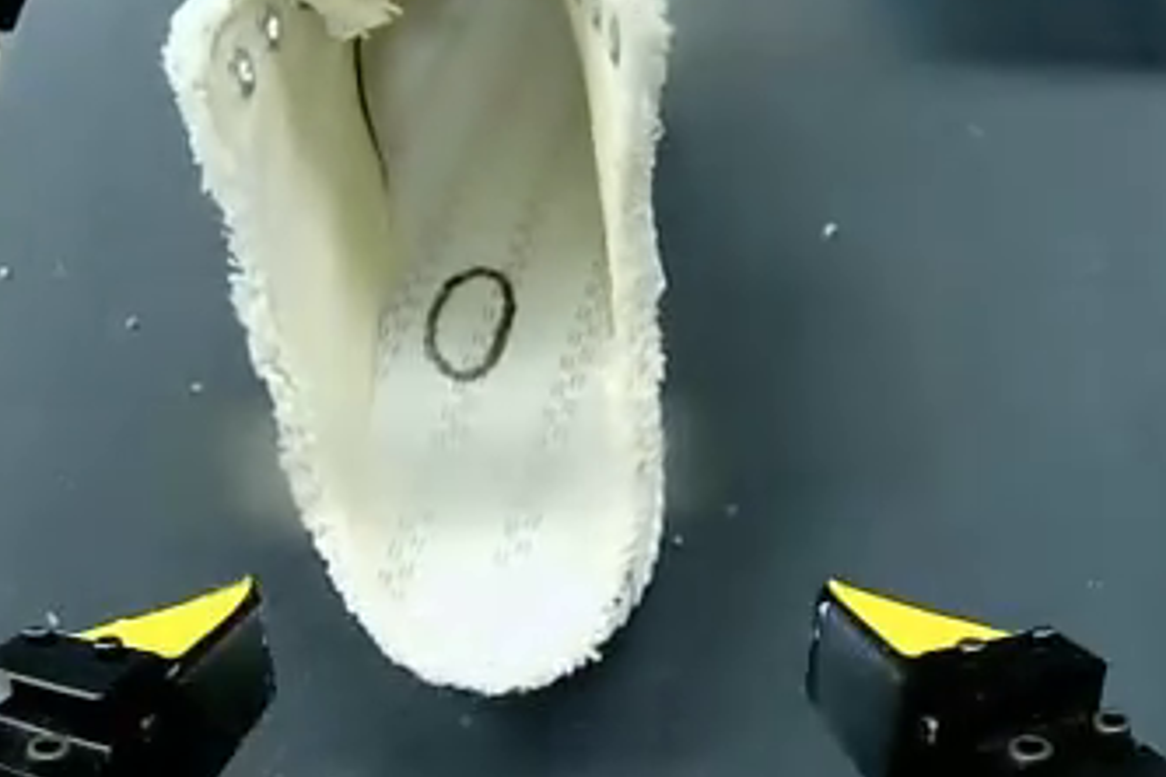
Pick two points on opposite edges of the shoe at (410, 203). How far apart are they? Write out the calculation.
Real size ≈ 8.1 cm
Edge pixels: (230, 248), (659, 143)
Size in pixels = sqrt((659 - 230)^2 + (248 - 143)^2) = 442 px
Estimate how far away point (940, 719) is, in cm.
6.6
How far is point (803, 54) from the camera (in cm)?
24.6
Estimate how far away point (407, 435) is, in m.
0.178
